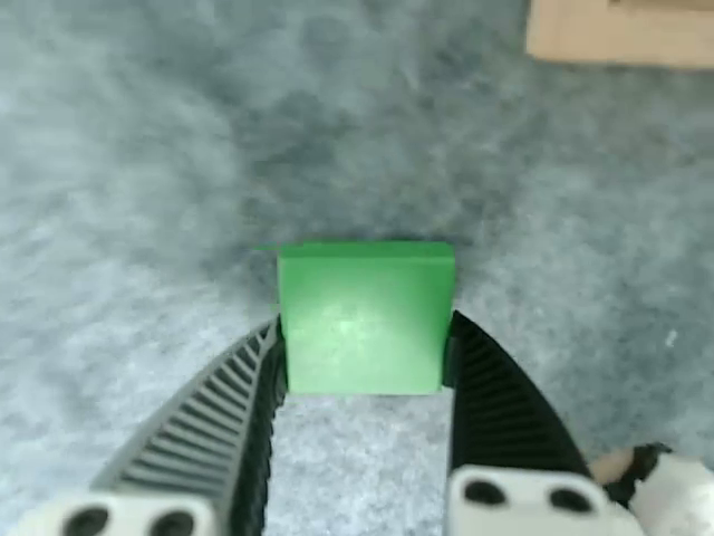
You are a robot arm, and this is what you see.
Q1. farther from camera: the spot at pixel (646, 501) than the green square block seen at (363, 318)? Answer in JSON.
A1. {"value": true}

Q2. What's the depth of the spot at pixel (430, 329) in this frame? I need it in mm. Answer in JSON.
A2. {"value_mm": 115}

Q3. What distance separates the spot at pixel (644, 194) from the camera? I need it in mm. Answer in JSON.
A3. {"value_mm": 118}

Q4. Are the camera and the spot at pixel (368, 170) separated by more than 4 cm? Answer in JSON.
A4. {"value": true}

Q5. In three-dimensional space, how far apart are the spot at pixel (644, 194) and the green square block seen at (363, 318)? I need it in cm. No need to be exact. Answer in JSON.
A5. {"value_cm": 7}

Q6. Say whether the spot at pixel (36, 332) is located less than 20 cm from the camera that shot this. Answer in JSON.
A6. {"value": true}

